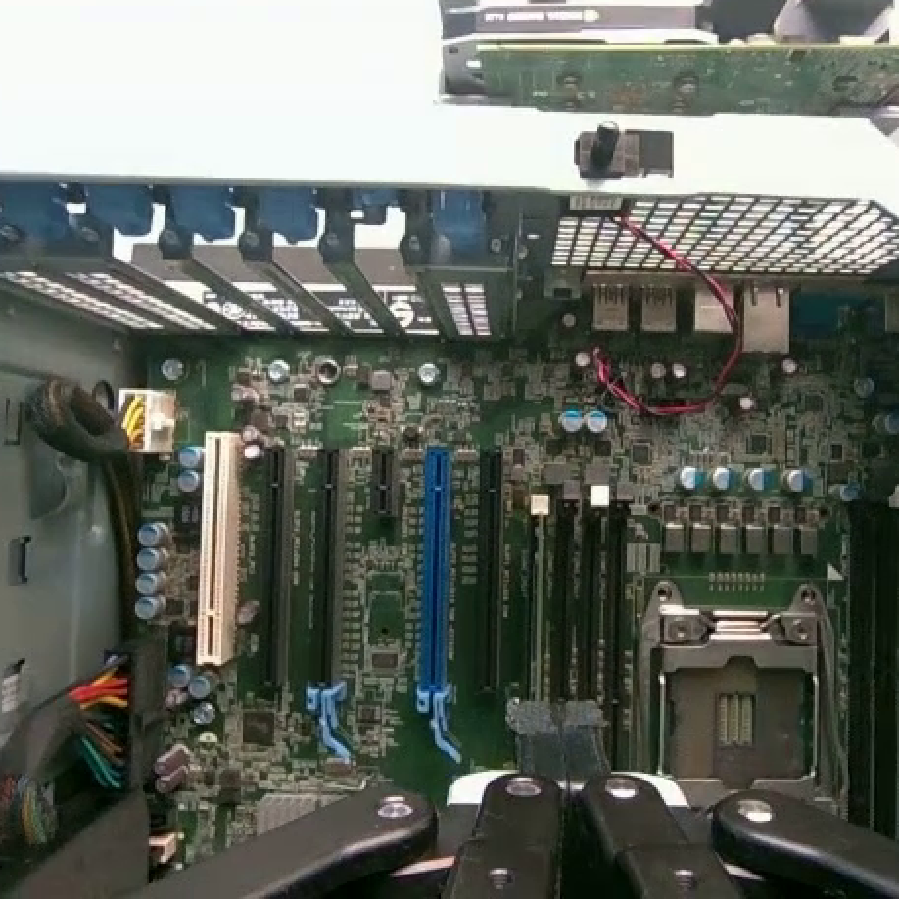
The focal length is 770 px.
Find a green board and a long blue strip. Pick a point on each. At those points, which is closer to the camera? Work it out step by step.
Green board: at (706, 69), depth ≈ 25.6 cm
Long blue strip: at (435, 568), depth ≈ 29.0 cm
Compare the depths: 25.6 < 29.0
Closer: green board
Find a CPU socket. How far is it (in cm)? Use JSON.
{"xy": [735, 686], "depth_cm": 29.3}
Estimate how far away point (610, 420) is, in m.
0.30
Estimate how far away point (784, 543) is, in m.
0.29
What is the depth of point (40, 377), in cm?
24.6
